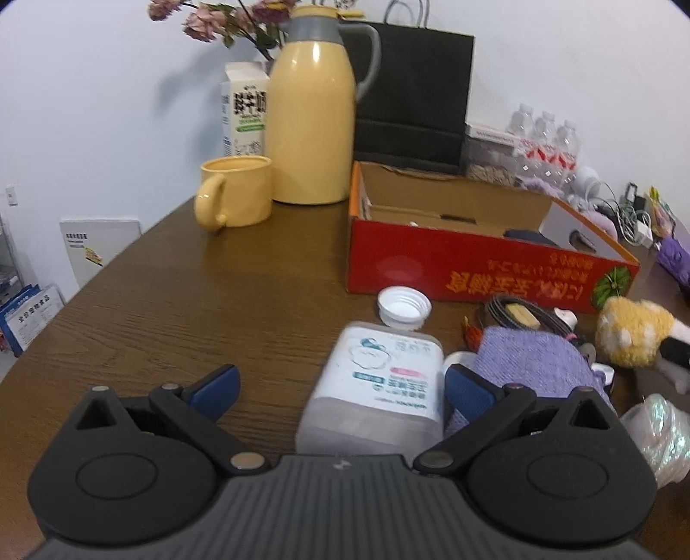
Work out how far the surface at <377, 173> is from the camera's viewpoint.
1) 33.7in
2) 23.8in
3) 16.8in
3) 16.8in
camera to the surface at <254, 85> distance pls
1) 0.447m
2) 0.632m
1) 0.447m
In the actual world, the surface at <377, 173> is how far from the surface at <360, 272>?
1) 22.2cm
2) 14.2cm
1) 22.2cm
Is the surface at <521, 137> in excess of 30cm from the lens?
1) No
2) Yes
2) Yes
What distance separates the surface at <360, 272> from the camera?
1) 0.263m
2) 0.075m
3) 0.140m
1) 0.263m
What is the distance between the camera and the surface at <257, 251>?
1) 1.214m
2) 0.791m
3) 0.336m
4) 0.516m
3) 0.336m
